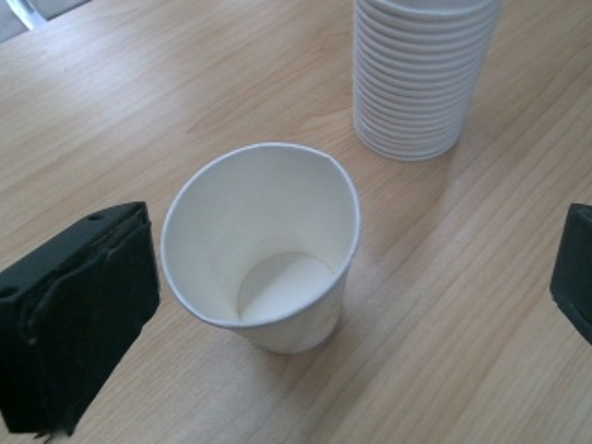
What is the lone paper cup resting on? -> The lone paper cup is on a wood-grain table.
Tell which is farther away: the spot at pixel (222, 161) or the spot at pixel (309, 132). Format: JSON -> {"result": "spot at pixel (309, 132)"}
Checking: how far is the cup @ (261, 250) from my camera right now (millimeters)? Format: JSON -> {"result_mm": 219}
Between the spot at pixel (8, 87) and the spot at pixel (454, 110), which is further from where the shot was taken? Format: JSON -> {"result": "spot at pixel (8, 87)"}
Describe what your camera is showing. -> An empty white paper cup stands on a light wood-grain table near a stack of similar cups, with dark gripper fingers at the left and right edges.
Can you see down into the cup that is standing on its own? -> Yes, you can.
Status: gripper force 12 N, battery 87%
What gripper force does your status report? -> 12 N
